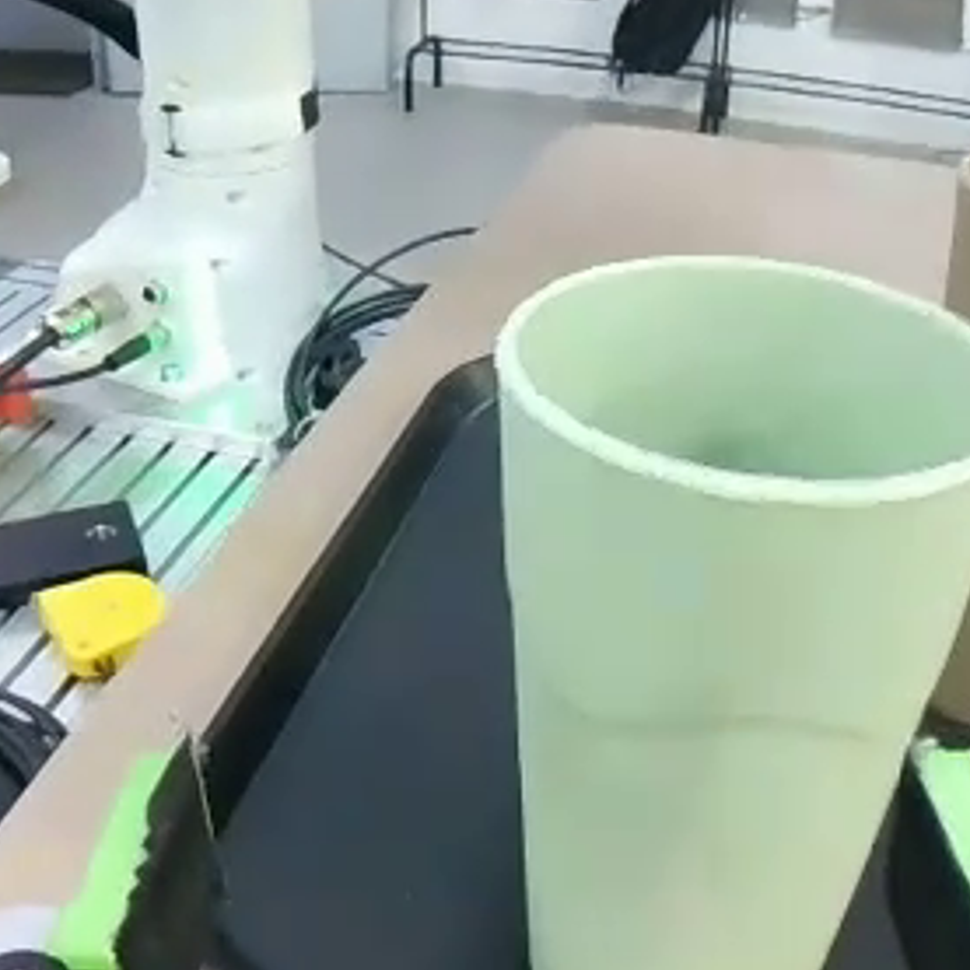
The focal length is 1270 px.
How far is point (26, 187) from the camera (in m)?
3.284
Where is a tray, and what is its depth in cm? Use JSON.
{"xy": [362, 747], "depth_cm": 34.3}
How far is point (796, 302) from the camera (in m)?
0.238
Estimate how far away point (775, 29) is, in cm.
389.0
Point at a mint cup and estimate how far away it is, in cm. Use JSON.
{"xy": [751, 642], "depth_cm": 18.2}
